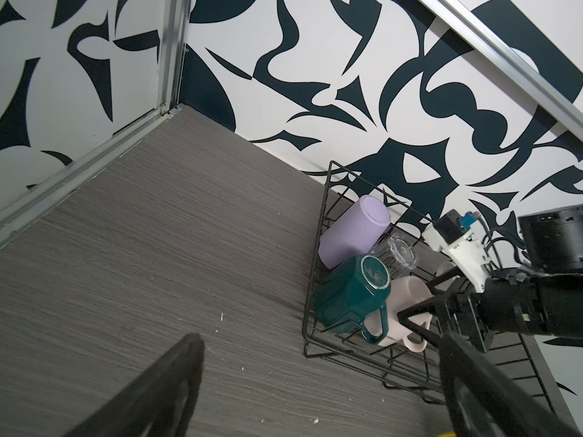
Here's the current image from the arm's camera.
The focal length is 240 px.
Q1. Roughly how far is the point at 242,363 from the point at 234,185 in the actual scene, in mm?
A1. 295 mm.

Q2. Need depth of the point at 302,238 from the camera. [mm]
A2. 494 mm.

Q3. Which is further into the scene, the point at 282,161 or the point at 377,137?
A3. The point at 282,161.

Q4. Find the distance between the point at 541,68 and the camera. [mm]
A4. 399 mm.

